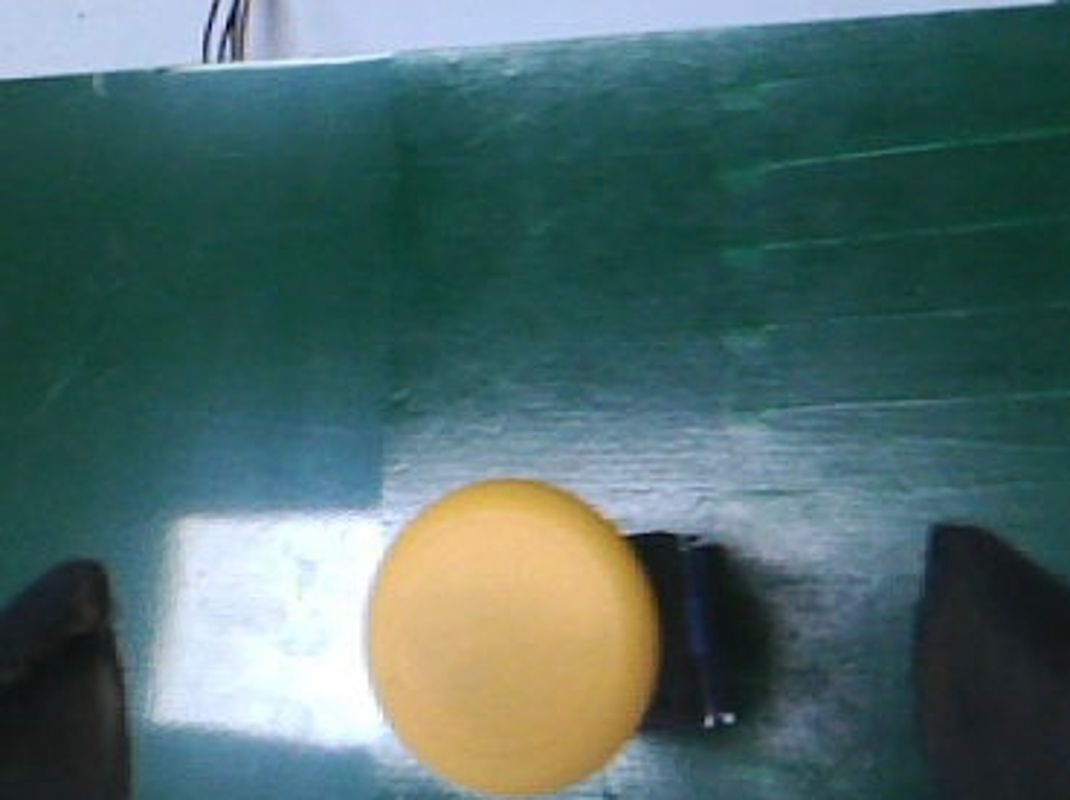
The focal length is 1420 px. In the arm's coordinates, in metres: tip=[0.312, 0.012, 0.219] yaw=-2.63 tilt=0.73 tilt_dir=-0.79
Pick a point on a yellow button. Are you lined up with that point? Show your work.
Yellow button: at (514, 613)
Where the gripper would land, going straight down: (722, 707)
Gap right in the picture ≈ -0.018 m
Gap up in the picture ≈ 0.010 m
Picture right, in the arm's axes = (cos(yaw), sin(yaw)) = (cos(-2.63), sin(-2.63)) = (-0.872, -0.490)
Picture up, in the arm's axes = (-sin(yaw), cos(yaw)) = (0.490, -0.872)
Move = gap right × picture right + gap up × picture up = -0.018 × (-0.872, -0.490) + 0.010 × (0.490, -0.872) = (0.021, 0.000) m
Goal = tip + move = (0.312, 0.012) + (0.021, 0.000) = (0.333, 0.012) m
Length of the move = √(0.021² + 0.000²) = 0.021 m
Lined up (within 0.02 m)? 0.021 ≥ 0.02, so no
